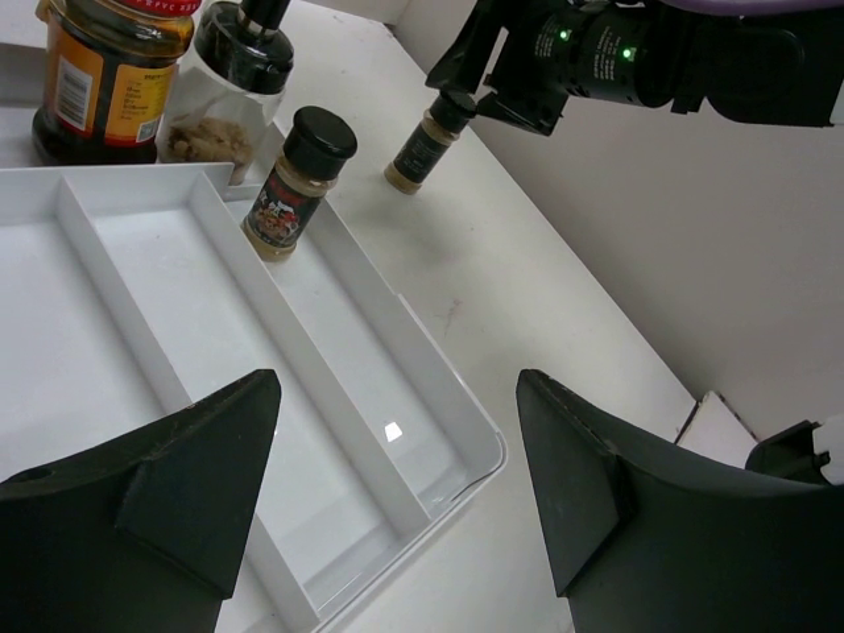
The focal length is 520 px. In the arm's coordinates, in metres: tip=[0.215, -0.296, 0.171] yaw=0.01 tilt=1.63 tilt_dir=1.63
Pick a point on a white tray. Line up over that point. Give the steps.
White tray: at (86, 280)
Going straight down, the gripper lands at: (225, 548)
Gap right in the image ≈ -0.112 m
Gap up in the image ≈ 0.119 m
Image right, in the arm's axes = (cos(yaw), sin(yaw)) = (cos(0.01), sin(0.01)) = (1.000, 0.010)
Image up, in the arm's axes = (-sin(yaw), cos(yaw)) = (-0.010, 1.000)
Move = gap right * image right + gap up * image up = -0.112 * (1.000, 0.010) + 0.119 * (-0.010, 1.000) = (-0.113, 0.118) m
New position = tip + move = (0.215, -0.296) + (-0.113, 0.118) = (0.102, -0.178) m
Length of the move = sqrt((-0.113)^2 + 0.118^2) = 0.163 m
Lined up to begin with (within 0.02 m)? 0.163 >= 0.02, so no
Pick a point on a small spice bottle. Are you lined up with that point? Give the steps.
Small spice bottle: at (321, 144)
Going straight down, the gripper lands at: (225, 548)
Gap right in the image ≈ -0.030 m (measured in the arm's xy plane; from this camera angle, the point appears right of the landing spot)
Gap up in the image ≈ 0.183 m
Image right, in the arm's axes = (cos(yaw), sin(yaw)) = (cos(0.01), sin(0.01)) = (1.000, 0.010)
Image up, in the arm's axes = (-sin(yaw), cos(yaw)) = (-0.010, 1.000)
Move = gap right * image right + gap up * image up = -0.030 * (1.000, 0.010) + 0.183 * (-0.010, 1.000) = (-0.032, 0.183) m
New position = tip + move = (0.215, -0.296) + (-0.032, 0.183) = (0.183, -0.113) m
Length of the move = sqrt((-0.032)^2 + 0.183^2) = 0.186 m
Lined up (within 0.02 m)? 0.186 >= 0.02, so no
